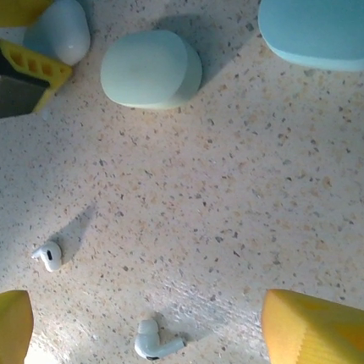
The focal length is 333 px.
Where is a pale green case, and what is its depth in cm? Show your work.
Location: (151, 69)
Edge pixels: (151, 30), (151, 108)
Apparent span = 108 − 30 = 78 px
Physical span ≈ 4.1 cm
Depth = focal length × physical span / apparent span = 333 × 4.1 / 78 = 17.5 cm
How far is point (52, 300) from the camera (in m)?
0.267
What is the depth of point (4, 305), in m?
0.080
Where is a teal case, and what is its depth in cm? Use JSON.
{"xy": [335, 20], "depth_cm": 12.7}
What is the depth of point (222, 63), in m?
0.180
